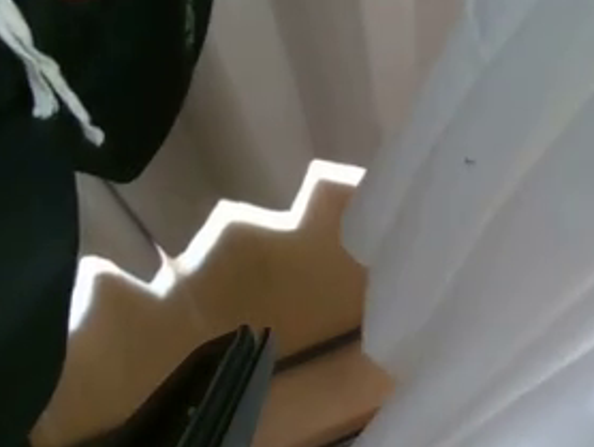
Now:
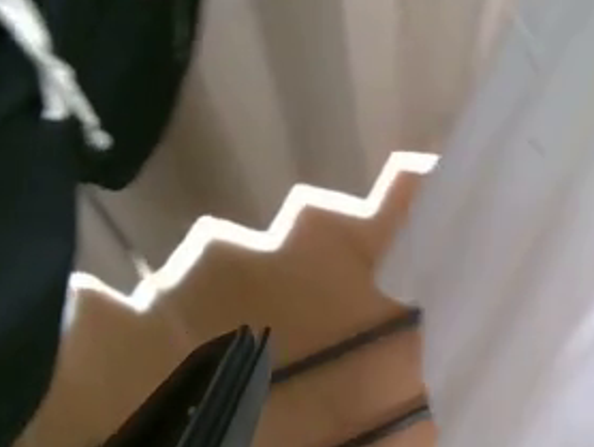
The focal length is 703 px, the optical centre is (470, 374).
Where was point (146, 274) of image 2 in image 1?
[165, 261]
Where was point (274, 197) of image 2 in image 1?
[292, 177]
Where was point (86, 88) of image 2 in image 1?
[73, 84]
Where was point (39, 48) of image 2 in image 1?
[24, 43]
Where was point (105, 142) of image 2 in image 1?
[98, 138]
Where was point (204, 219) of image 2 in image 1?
[222, 202]
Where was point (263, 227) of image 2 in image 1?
[284, 207]
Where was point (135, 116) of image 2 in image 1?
[143, 107]
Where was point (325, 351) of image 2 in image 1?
[342, 338]
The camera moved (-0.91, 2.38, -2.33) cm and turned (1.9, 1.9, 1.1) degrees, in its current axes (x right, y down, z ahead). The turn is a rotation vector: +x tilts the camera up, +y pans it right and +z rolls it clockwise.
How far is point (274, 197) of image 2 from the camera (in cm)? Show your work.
In image 1: (292, 177)
Lens distortion: small
With the camera's turn undone = (292, 177) rotated by (-1.9, -1.9, -1.1) degrees = (265, 204)
Parallax in x = 265 - 274 = -9 px, too small to triangulate
Estimated depth: about 126.2 cm
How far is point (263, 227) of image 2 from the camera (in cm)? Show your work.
In image 1: (284, 207)
Lens distortion: small
With the camera's turn undone = (284, 207) rotated by (-1.9, -1.9, -1.1) degrees = (257, 234)
Parallax in y = 234 - 227 = 7 px, too small to triangulate
Estimated depth: about 128.9 cm
